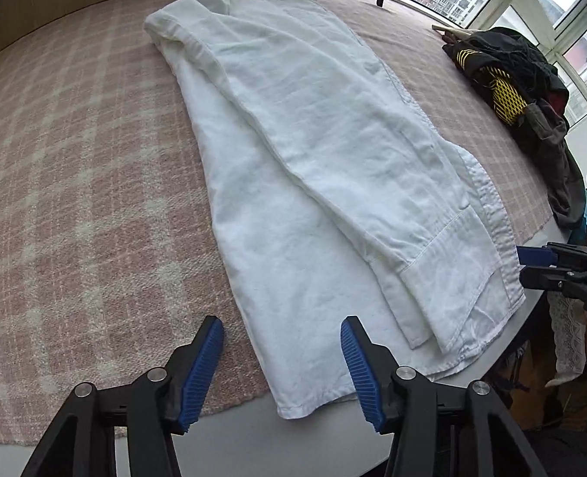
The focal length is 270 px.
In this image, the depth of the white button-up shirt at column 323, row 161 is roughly 16.5 centimetres.
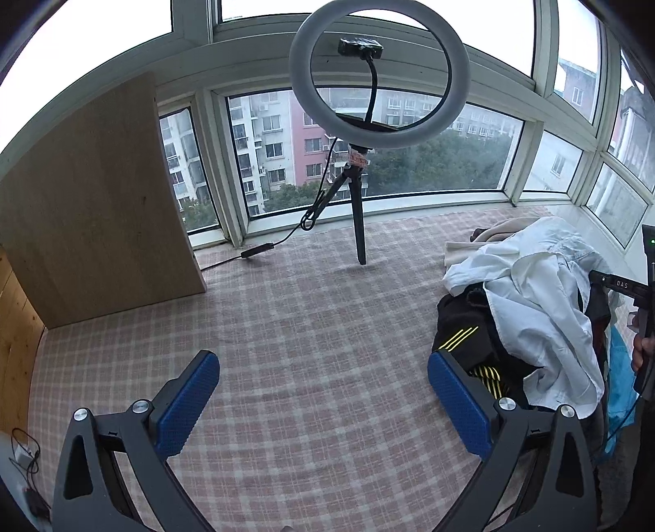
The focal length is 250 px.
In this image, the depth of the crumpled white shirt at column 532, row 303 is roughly 24.8 centimetres.
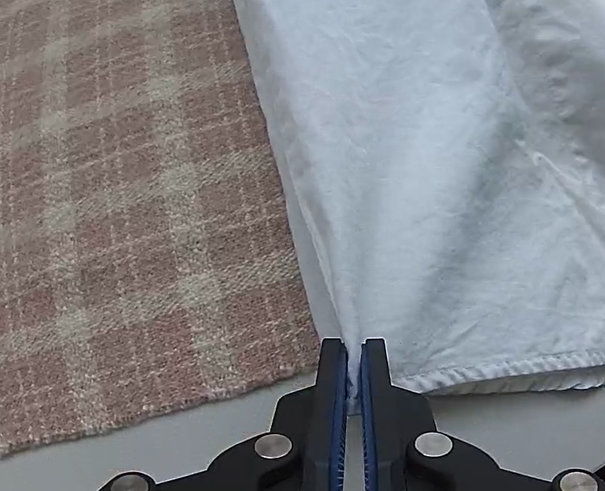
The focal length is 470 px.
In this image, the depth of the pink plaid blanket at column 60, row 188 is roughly 14.7 centimetres.
